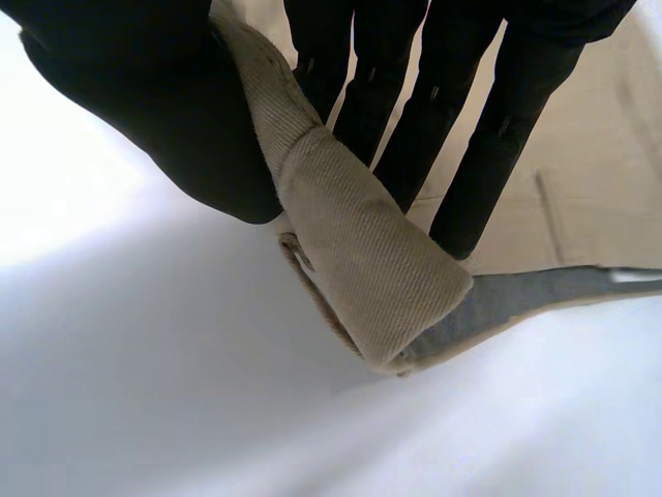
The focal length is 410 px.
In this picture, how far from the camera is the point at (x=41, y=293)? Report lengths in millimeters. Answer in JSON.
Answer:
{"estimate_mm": 208}
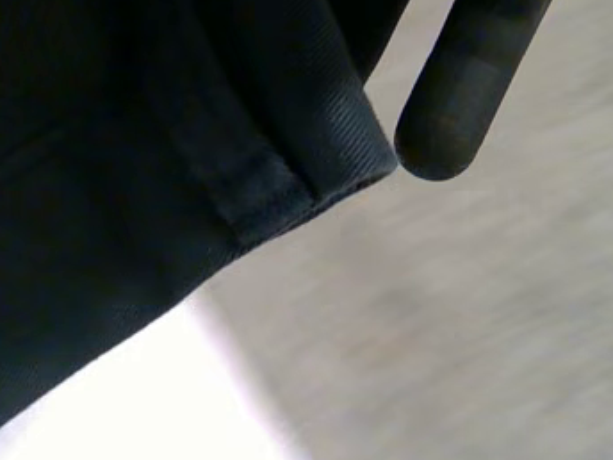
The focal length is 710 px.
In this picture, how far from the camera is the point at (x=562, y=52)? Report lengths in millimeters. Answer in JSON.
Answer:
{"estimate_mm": 531}
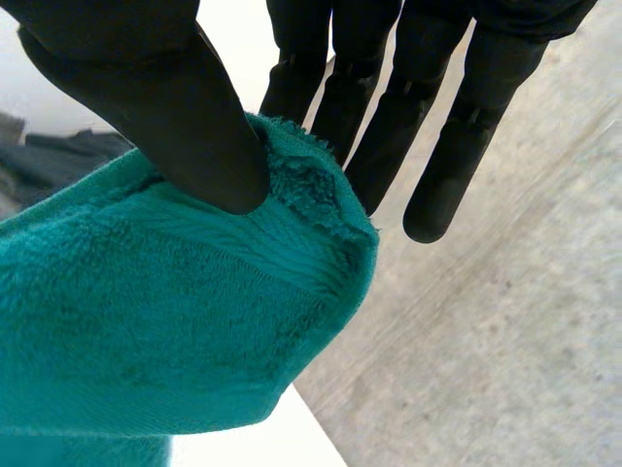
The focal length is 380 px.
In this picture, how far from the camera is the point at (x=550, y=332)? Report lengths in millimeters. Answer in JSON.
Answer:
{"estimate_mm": 591}
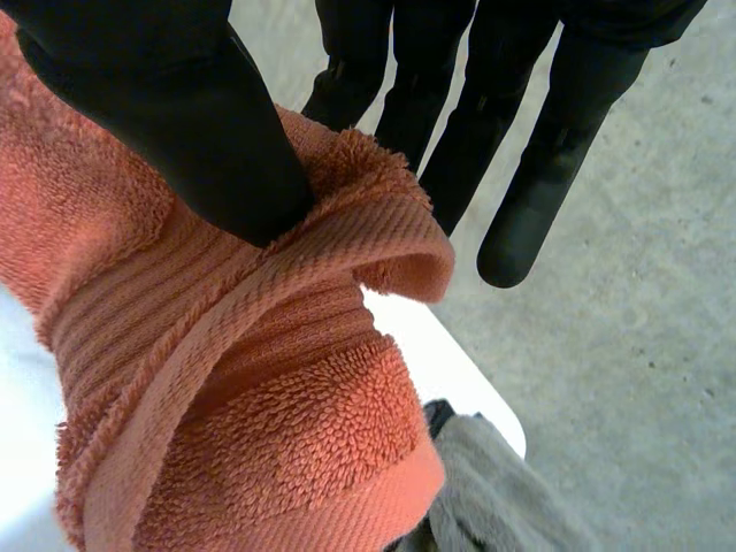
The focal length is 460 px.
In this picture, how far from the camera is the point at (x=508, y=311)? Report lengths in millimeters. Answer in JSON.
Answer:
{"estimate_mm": 683}
